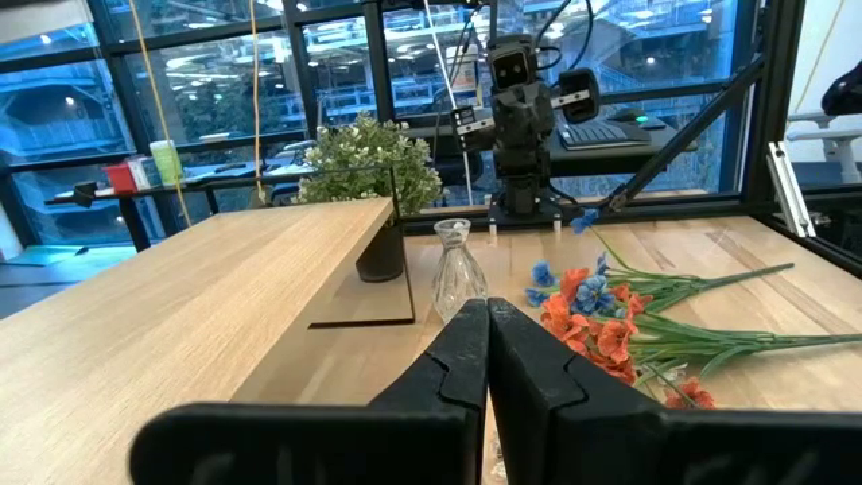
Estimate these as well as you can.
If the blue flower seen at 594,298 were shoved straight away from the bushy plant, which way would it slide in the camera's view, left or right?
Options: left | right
right
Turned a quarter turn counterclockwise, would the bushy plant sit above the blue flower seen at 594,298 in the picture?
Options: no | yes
no
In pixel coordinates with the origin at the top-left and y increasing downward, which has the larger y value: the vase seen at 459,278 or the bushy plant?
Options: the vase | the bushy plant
the vase
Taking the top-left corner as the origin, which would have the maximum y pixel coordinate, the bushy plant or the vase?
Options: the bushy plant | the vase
the vase
